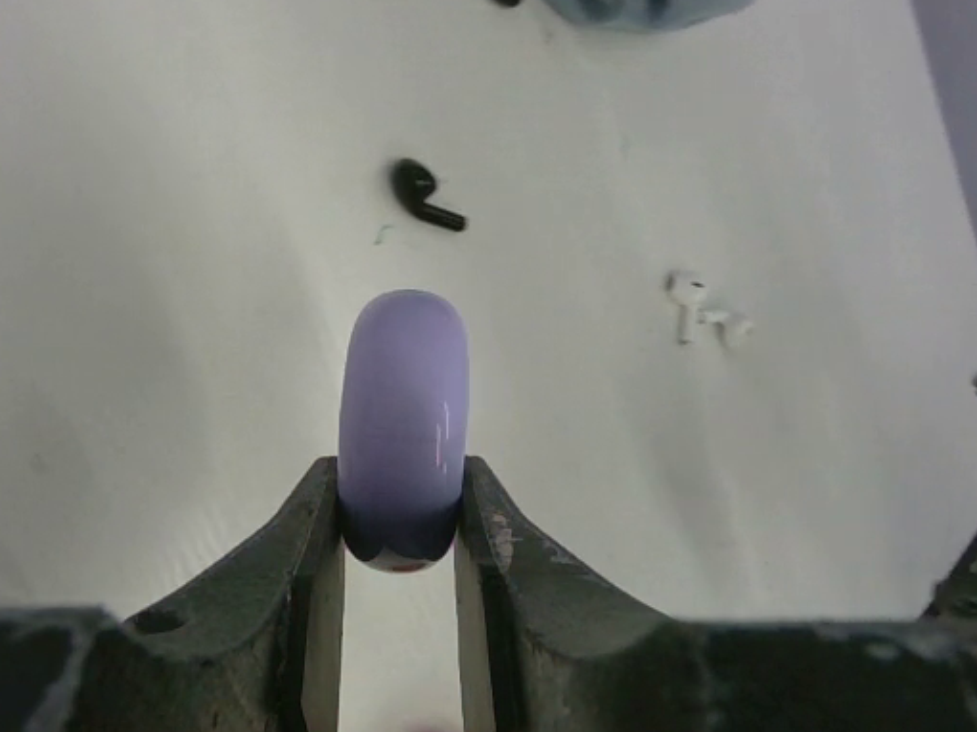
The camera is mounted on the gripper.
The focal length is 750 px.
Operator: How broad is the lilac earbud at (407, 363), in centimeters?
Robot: 2 cm
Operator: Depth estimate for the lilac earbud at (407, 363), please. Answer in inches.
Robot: 4 in
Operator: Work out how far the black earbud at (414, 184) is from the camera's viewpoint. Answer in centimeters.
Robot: 24 cm
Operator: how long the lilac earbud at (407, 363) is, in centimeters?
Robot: 4 cm
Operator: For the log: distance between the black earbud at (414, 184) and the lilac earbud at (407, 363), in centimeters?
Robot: 14 cm
